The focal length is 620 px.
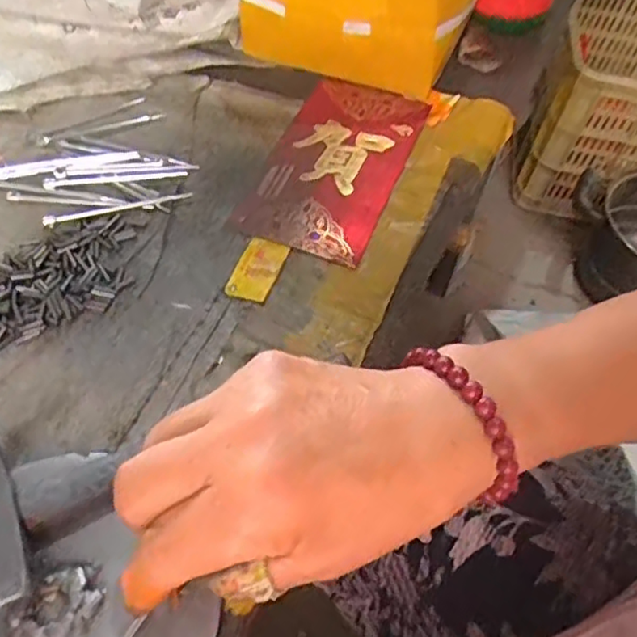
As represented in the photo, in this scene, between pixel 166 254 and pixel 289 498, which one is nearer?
pixel 289 498

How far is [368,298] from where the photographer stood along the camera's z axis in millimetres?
352

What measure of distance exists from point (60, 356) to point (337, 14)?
0.296 meters

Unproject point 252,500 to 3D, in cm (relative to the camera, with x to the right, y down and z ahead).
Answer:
(-2.1, 5.8, 19.7)

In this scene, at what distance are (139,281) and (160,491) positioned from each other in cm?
17.5

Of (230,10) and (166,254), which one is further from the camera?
(230,10)

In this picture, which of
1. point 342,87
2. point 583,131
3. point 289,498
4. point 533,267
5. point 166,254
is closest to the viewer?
point 289,498

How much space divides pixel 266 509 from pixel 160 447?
0.048 metres

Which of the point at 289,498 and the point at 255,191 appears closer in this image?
the point at 289,498

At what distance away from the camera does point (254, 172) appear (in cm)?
41.6

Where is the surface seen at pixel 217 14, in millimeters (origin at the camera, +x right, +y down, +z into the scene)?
(-82, -249, 511)

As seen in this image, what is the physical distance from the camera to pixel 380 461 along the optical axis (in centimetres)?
21.2

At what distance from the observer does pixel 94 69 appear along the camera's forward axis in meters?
0.471

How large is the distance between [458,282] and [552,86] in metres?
0.404

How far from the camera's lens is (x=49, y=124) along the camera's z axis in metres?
0.437

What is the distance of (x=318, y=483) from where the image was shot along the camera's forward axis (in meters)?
0.201

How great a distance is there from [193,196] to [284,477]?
24.9cm

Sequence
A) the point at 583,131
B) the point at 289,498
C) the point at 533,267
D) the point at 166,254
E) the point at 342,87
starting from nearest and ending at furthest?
the point at 289,498
the point at 166,254
the point at 342,87
the point at 583,131
the point at 533,267

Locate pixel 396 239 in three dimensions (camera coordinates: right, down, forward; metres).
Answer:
(0.048, -0.049, 0.384)

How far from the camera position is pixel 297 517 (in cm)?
19.9

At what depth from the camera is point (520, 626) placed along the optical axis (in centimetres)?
39.5

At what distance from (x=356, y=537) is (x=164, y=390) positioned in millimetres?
141

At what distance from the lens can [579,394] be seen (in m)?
0.262
